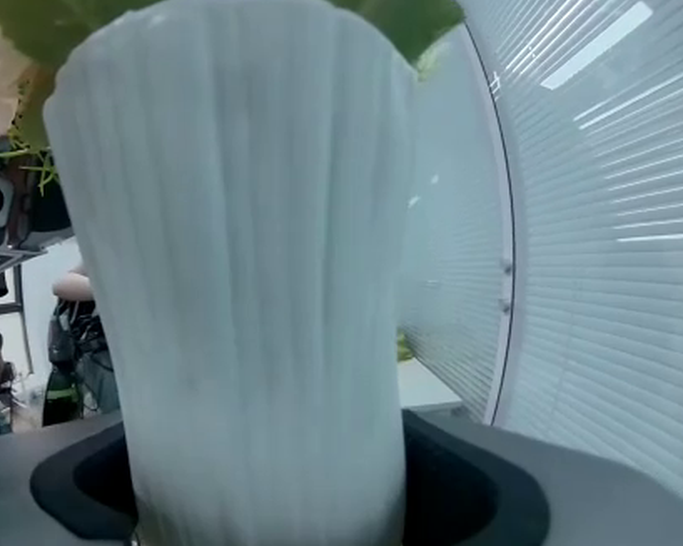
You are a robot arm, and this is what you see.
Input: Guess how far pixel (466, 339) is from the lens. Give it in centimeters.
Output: Roughly 80.2 cm from the viewpoint.
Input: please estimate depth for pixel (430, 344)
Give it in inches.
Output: That's 41.2 in.
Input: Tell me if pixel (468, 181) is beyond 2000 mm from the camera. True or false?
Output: False.
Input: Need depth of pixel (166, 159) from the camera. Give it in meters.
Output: 0.076 m.
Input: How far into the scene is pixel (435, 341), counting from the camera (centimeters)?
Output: Pixel (435, 341) sits about 100.6 cm away.
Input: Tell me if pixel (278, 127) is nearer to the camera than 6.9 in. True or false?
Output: True.
